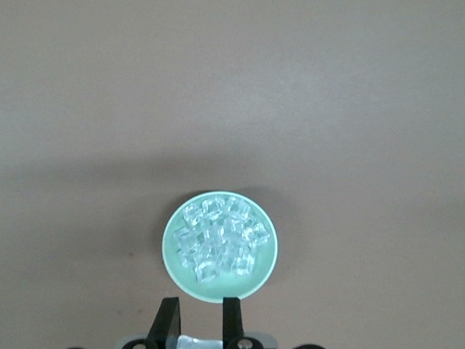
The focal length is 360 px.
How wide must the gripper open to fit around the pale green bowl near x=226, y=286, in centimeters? The pale green bowl near x=226, y=286: about 13.5 centimeters.
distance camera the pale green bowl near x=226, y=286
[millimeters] 434 millimeters or so.
